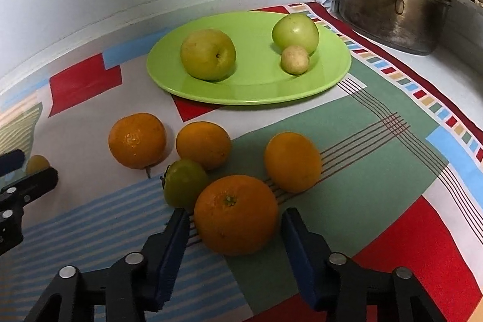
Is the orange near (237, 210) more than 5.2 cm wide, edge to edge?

no

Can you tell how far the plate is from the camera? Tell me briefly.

21.3 cm, roughly.

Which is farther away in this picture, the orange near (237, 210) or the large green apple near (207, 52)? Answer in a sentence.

The large green apple is the farther one.

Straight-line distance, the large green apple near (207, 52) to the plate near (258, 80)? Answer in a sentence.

It comes to 5.5 cm.

